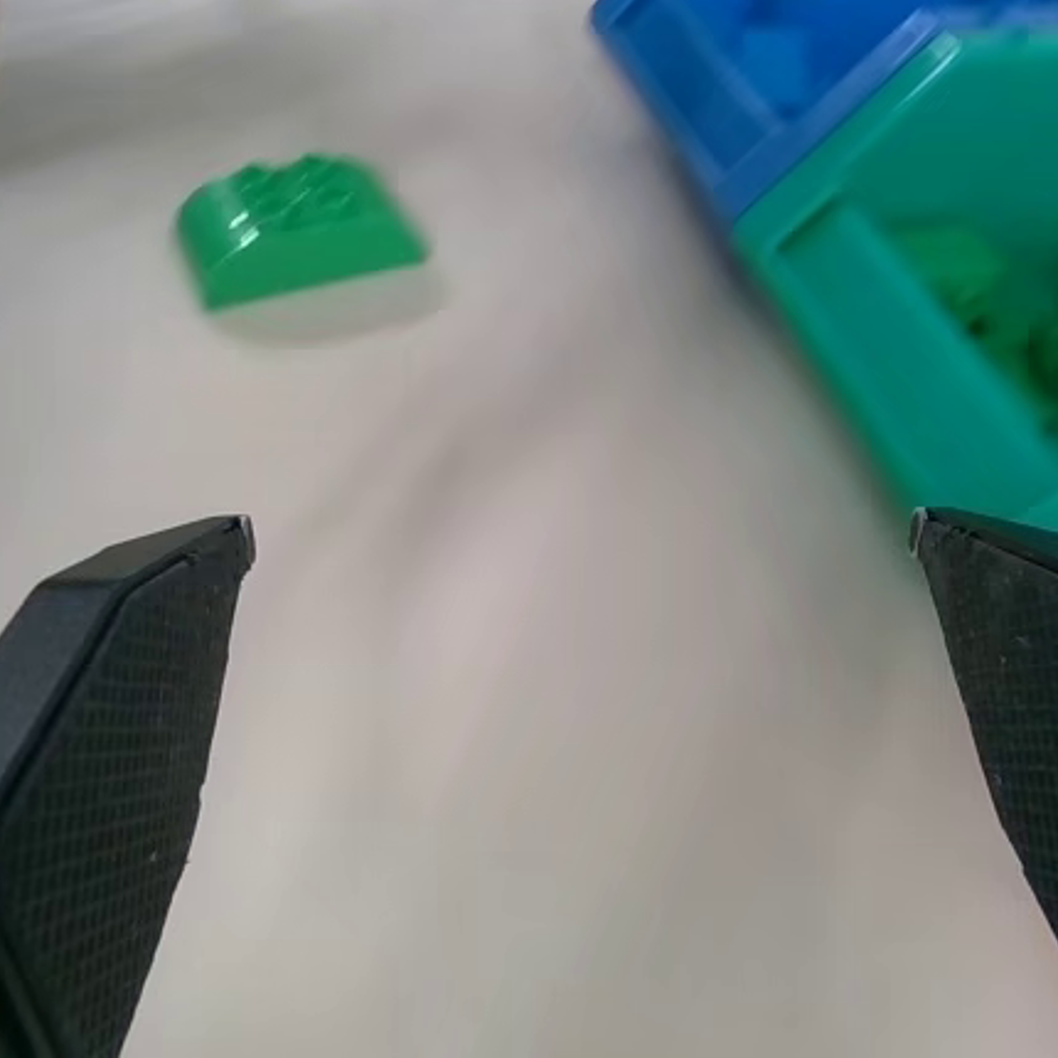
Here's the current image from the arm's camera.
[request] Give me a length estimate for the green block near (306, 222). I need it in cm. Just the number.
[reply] 5.5
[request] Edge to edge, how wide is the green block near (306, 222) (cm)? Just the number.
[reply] 3.2
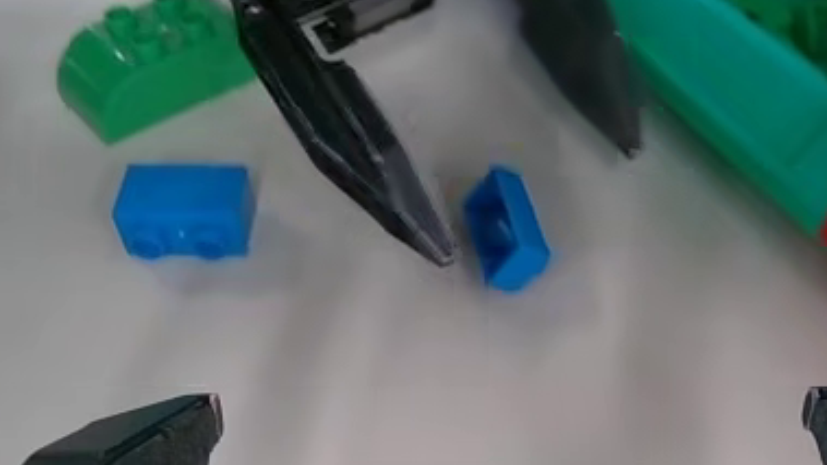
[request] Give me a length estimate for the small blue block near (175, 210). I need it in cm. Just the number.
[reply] 3.4
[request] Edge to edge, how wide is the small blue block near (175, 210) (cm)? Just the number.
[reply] 2.3
